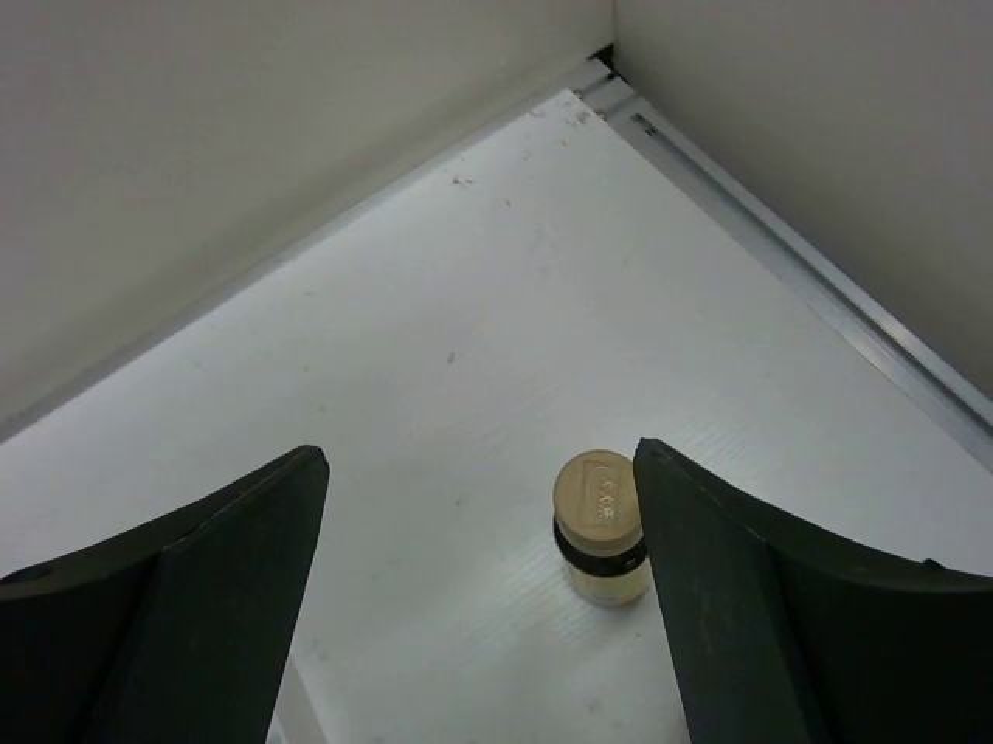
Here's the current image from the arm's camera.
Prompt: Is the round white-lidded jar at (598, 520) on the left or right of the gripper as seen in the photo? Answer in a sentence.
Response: Relative to the gripper, the round white-lidded jar at (598, 520) is on the right.

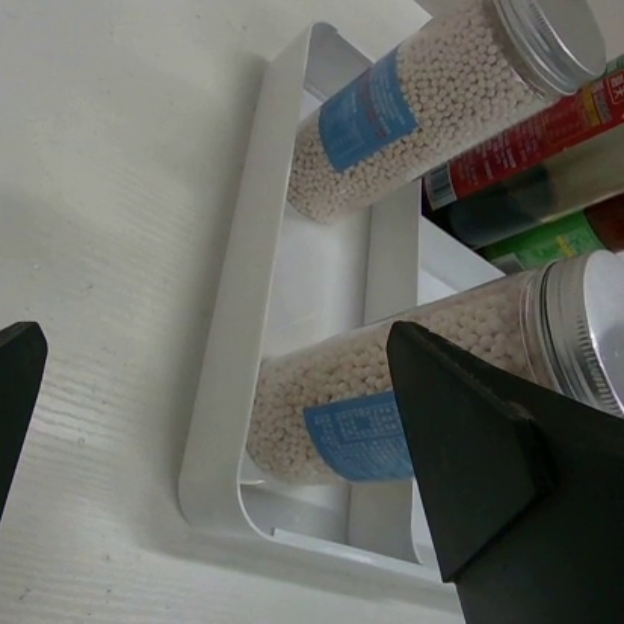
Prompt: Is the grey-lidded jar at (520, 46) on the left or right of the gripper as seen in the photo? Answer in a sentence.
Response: Relative to the gripper, the grey-lidded jar at (520, 46) is on the right.

